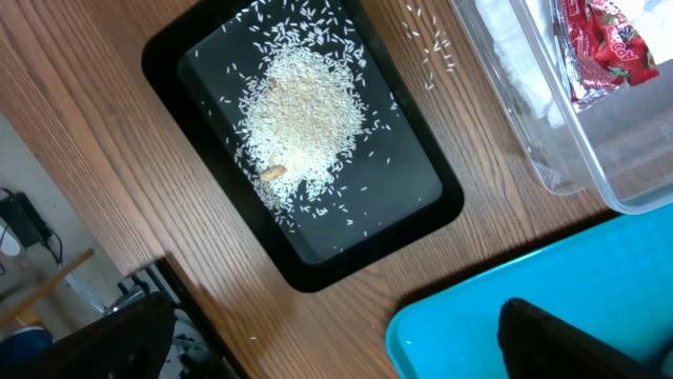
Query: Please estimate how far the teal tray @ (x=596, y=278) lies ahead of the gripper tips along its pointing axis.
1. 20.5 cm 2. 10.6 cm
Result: 1
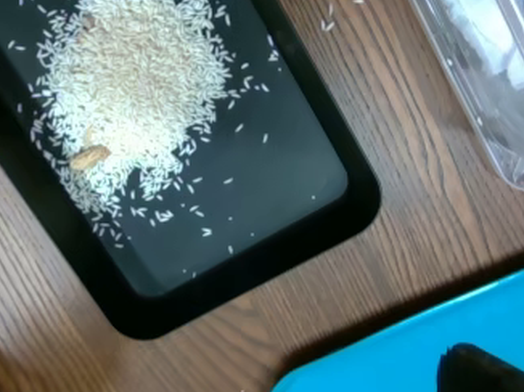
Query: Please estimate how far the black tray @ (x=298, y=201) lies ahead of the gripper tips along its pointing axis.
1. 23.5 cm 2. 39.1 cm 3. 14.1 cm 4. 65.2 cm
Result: 1
